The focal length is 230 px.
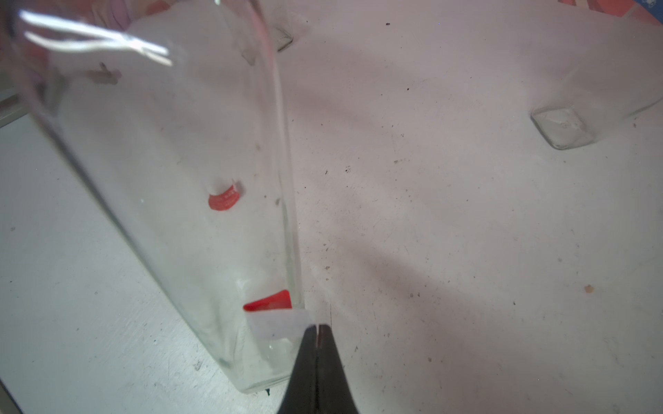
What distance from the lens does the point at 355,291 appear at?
0.677ft

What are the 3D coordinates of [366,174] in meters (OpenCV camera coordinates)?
(0.050, -0.032, 0.252)

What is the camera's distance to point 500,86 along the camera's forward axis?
29.0 cm

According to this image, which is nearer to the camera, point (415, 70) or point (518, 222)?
point (518, 222)

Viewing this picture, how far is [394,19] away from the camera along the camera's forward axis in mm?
354

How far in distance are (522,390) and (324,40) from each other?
1.385ft

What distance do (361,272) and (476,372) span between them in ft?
0.36

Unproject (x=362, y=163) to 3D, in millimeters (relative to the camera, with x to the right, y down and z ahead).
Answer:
(46, -45, 257)

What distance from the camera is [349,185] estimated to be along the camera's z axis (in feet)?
0.81

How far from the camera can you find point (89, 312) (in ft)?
0.70

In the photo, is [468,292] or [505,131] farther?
[505,131]

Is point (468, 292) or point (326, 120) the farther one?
point (326, 120)

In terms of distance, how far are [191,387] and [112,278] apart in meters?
0.13

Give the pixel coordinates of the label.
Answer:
(278, 323)

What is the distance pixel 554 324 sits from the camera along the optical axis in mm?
189

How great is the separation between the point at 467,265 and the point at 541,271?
2.49 inches

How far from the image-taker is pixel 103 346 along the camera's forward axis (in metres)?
0.20

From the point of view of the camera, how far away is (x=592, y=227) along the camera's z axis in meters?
0.22
